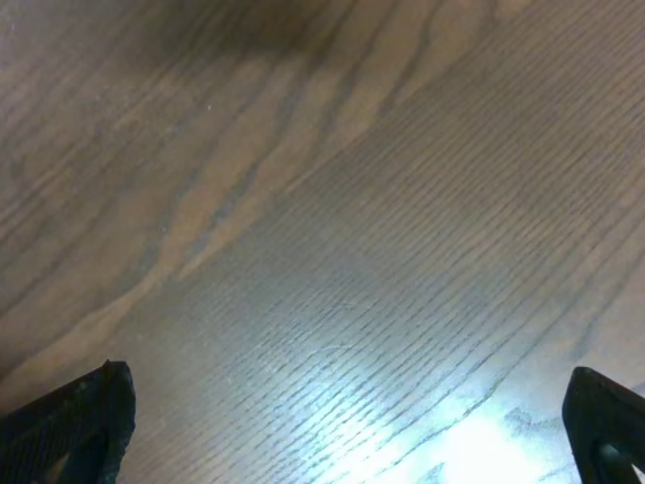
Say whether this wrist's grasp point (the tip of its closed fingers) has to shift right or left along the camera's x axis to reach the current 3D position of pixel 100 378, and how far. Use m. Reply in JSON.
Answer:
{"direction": "left", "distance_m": 0.048}

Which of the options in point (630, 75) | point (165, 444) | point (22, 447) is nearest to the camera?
point (22, 447)

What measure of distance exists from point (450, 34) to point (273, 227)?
140 mm

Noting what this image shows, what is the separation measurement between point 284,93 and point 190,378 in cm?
16.8

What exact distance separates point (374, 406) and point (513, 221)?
0.134 m

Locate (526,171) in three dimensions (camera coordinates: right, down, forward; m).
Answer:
(0.112, -0.039, 0.233)

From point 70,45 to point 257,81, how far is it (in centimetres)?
9.9

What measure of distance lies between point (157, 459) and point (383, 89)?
249 millimetres

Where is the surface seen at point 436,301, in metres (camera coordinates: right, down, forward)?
(0.065, 0.034, 0.245)

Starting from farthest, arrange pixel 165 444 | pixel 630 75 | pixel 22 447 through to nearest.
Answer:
pixel 165 444 > pixel 630 75 > pixel 22 447

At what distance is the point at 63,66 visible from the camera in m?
0.234

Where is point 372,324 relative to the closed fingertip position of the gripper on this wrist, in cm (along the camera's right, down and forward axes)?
(2.4, 1.3, 15.3)

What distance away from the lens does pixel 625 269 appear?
238 millimetres

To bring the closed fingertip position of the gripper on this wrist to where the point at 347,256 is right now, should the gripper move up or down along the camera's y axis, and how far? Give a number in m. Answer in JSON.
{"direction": "up", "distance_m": 0.027}

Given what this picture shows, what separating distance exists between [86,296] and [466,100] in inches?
9.28

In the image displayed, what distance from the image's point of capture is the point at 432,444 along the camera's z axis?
0.842ft

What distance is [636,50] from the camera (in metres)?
0.222

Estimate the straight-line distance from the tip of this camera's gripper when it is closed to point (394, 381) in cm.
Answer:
16.8

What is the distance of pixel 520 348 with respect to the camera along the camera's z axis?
0.810 feet

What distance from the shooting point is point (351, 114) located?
232 mm

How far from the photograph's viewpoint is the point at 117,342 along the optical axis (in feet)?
0.832

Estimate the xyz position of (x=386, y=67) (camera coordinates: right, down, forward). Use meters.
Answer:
(0.034, -0.092, 0.228)

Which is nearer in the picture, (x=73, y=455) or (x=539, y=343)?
(x=73, y=455)

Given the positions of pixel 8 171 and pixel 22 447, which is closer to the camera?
pixel 22 447

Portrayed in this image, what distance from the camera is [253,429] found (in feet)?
0.848

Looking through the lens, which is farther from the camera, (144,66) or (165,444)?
(165,444)

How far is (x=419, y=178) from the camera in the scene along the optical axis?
0.236m
